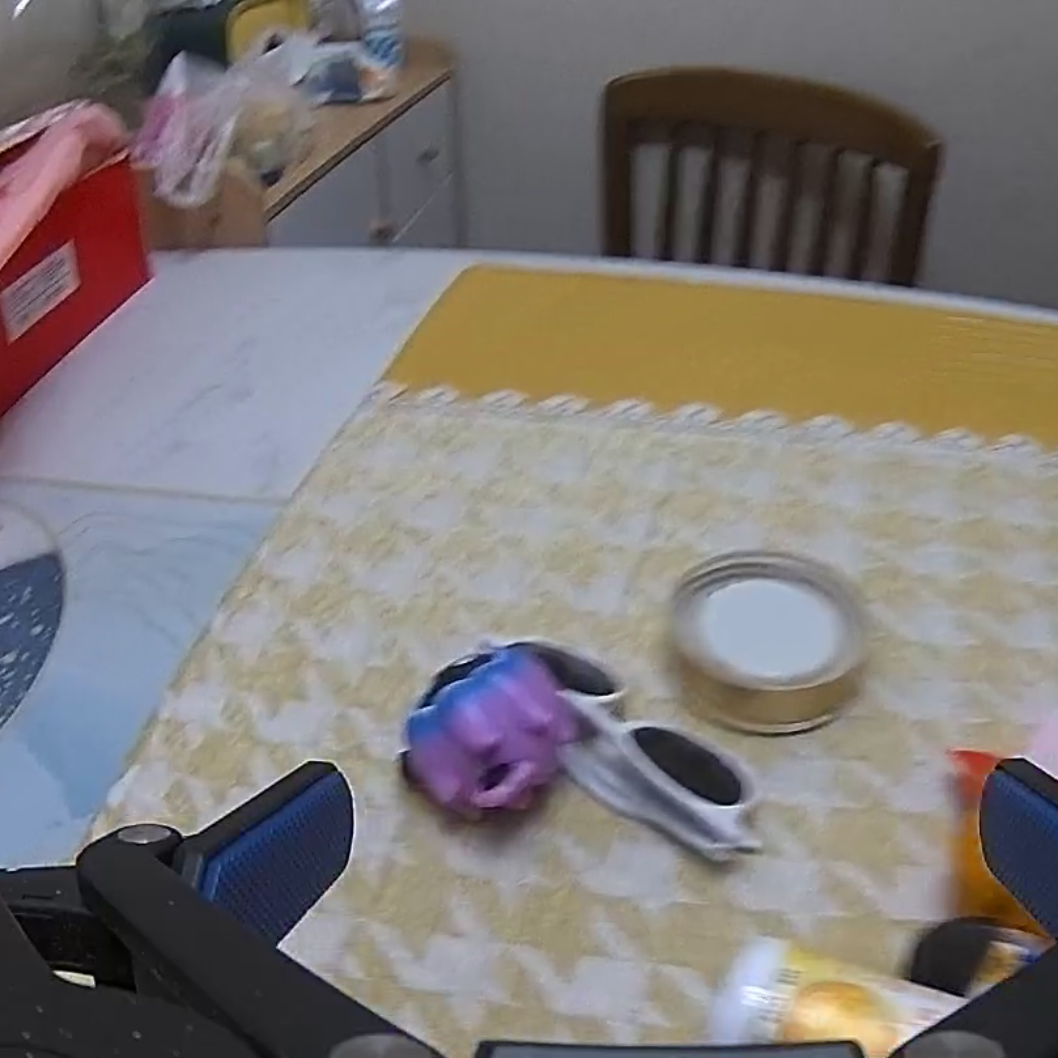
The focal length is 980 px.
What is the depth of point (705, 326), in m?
0.595
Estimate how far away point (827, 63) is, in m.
1.154
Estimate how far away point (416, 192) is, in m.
1.091
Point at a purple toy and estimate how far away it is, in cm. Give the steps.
Location: (485, 736)
Edges: (436, 800), (543, 666)
Span in pixels = sqrt((543 - 436)^2 + (800 - 666)^2) = 171 px
True span ≈ 5.4 cm
Depth = focal length * true span / span in pixels = 980 * 5.4 / 171 = 30.9 cm
